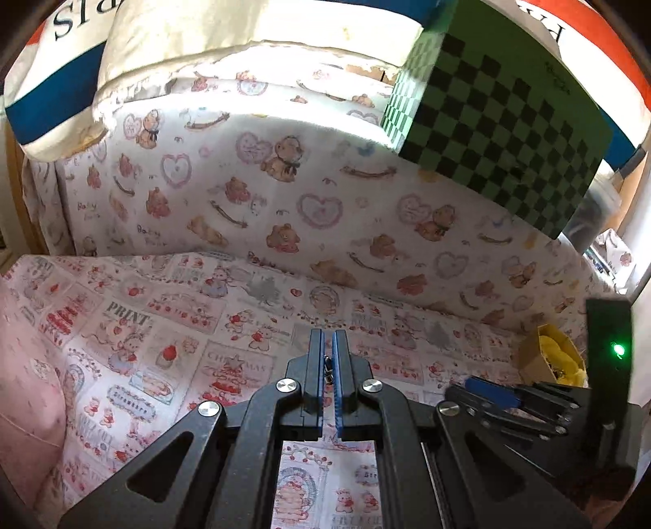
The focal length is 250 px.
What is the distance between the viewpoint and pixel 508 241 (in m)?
0.188

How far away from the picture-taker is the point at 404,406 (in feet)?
0.212

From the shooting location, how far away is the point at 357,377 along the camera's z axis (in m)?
0.081

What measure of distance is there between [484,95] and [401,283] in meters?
0.182

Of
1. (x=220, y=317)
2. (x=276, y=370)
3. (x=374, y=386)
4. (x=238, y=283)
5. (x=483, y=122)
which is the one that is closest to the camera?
(x=374, y=386)

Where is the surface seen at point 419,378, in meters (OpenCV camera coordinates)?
(0.080, 0.090, 0.186)

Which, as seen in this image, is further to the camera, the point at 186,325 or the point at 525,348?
the point at 525,348

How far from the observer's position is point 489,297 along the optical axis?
0.776 feet

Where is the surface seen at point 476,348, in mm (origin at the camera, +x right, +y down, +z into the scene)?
(168, 84, 230)

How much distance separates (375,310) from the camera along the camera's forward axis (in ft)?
0.762

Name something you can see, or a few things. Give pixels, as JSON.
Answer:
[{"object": "small metal trinket", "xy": [328, 371]}]

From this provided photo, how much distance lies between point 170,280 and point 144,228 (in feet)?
0.241

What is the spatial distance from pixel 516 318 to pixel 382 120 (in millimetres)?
295

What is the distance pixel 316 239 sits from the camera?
21.3 cm

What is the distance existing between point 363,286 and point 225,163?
6.65 inches

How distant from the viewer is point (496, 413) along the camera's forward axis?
0.116m

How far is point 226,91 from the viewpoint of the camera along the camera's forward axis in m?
0.217

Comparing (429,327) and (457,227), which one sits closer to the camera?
(457,227)
